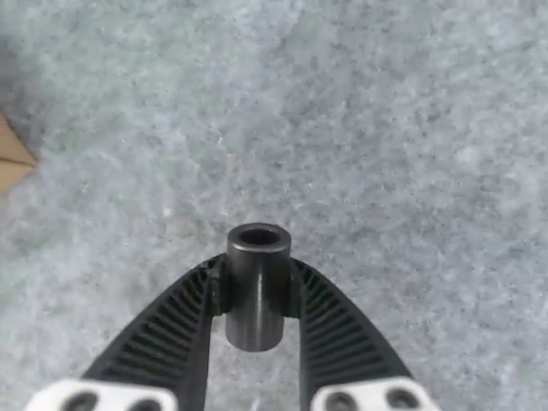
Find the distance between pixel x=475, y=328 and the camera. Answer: Around 15.6 cm.
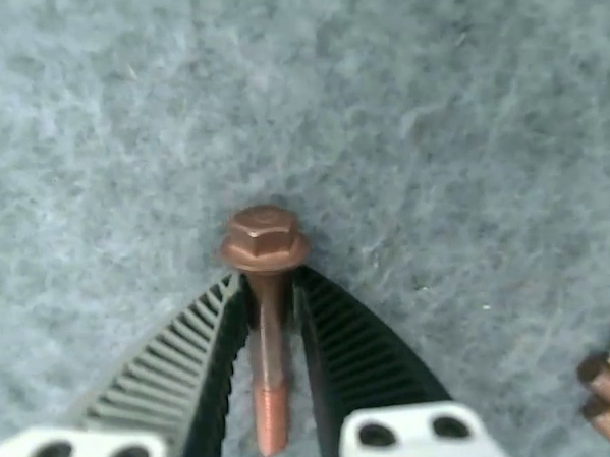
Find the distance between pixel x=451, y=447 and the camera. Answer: Around 7.0 cm.
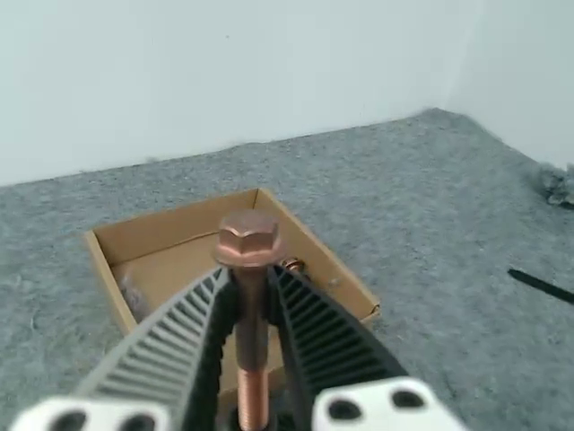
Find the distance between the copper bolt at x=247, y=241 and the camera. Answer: Around 11.2 cm.
